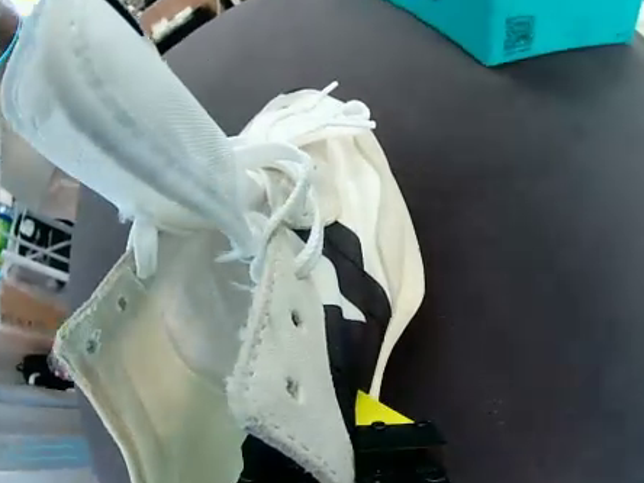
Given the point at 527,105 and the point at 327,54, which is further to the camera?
the point at 327,54

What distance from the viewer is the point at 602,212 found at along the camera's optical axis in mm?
156

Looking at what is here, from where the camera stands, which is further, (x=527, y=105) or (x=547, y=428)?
(x=527, y=105)

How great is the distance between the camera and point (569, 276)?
154 millimetres

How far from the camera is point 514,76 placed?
0.223 metres

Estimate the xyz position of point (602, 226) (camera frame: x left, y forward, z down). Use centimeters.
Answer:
(-20.3, 15.3, -1.9)

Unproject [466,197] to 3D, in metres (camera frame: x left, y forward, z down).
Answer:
(-0.102, 0.200, -0.033)

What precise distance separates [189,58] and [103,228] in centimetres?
36.2

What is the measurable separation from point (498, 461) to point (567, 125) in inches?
10.69

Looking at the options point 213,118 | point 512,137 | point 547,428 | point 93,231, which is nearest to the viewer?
point 547,428

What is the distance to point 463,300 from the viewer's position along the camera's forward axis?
0.580ft

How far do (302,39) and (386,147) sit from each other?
24.7 centimetres

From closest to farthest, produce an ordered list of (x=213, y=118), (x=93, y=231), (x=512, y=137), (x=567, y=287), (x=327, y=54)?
1. (x=567, y=287)
2. (x=512, y=137)
3. (x=327, y=54)
4. (x=213, y=118)
5. (x=93, y=231)

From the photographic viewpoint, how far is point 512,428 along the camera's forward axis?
134mm

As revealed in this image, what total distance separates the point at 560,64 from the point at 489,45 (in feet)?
0.315

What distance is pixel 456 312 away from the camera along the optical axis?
0.176 metres

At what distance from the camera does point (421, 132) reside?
23.3 centimetres

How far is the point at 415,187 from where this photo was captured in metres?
0.217

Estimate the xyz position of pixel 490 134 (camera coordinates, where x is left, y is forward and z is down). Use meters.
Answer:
(-0.134, 0.211, -0.092)

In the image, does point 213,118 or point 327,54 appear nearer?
point 327,54

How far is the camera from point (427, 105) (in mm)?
242

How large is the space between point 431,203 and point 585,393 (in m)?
0.174

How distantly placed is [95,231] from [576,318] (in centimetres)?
58.1
